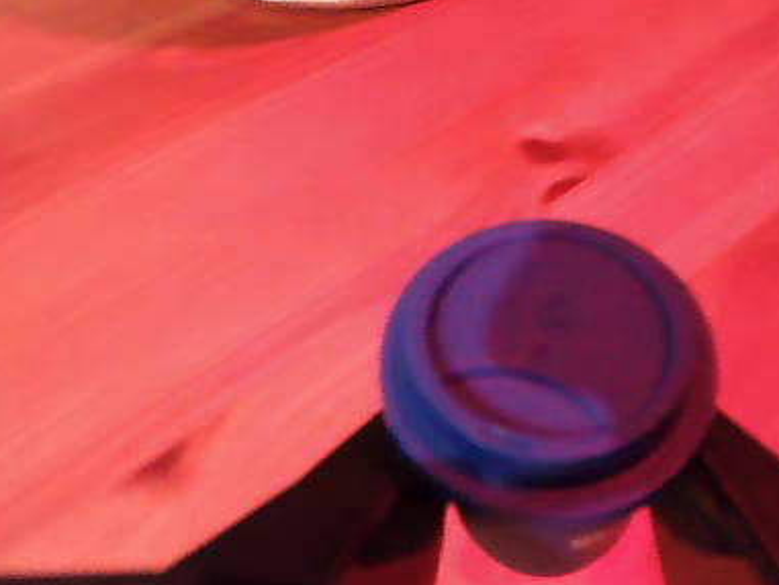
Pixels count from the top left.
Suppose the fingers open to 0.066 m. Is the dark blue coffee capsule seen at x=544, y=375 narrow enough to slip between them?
yep

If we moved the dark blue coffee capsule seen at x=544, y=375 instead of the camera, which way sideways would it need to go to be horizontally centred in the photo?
left

